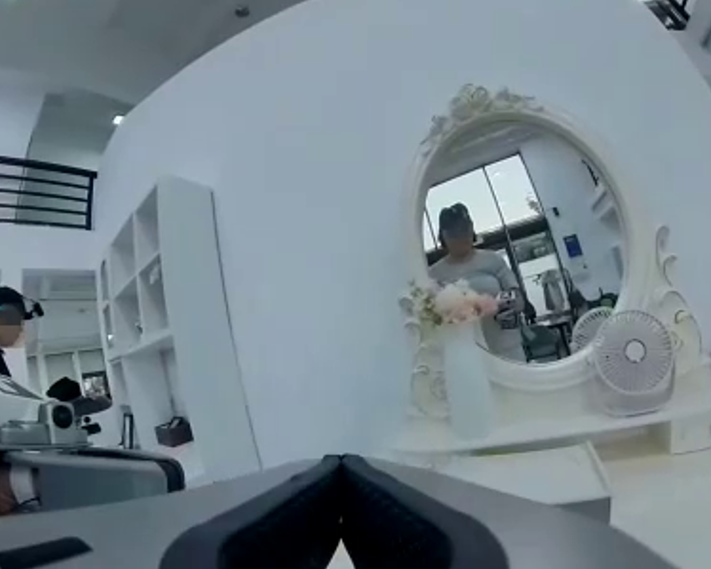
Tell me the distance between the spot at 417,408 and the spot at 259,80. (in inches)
Estimated: 55.7 inches.

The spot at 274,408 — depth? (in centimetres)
Looks like 95.4 centimetres.

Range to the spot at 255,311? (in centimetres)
102.4 centimetres.

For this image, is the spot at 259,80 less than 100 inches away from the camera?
Yes

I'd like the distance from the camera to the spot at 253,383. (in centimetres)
Approximately 101.1 centimetres.

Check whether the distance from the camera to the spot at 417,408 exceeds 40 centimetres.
Yes

